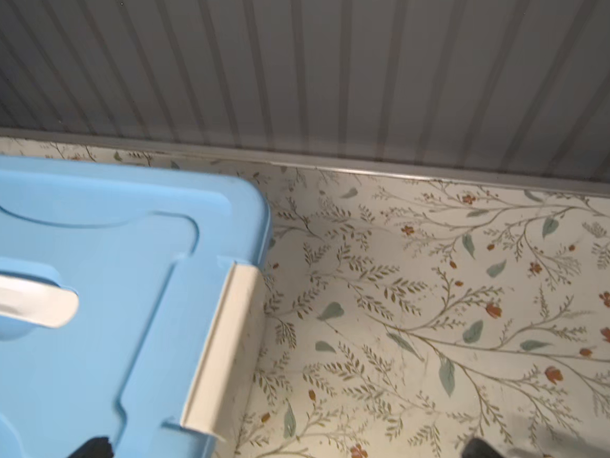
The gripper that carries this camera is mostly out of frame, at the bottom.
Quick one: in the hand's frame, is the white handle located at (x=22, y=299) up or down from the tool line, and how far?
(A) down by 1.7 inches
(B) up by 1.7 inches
A
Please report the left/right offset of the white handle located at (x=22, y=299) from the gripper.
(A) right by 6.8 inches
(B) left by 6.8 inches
B
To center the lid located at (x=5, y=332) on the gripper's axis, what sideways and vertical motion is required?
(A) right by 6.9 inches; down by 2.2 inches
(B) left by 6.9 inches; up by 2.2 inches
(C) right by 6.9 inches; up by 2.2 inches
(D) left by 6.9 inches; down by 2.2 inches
D
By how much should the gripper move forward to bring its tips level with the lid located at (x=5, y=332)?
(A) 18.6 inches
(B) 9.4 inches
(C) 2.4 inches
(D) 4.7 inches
D
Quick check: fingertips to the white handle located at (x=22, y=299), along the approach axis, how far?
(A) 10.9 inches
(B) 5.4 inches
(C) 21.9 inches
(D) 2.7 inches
B
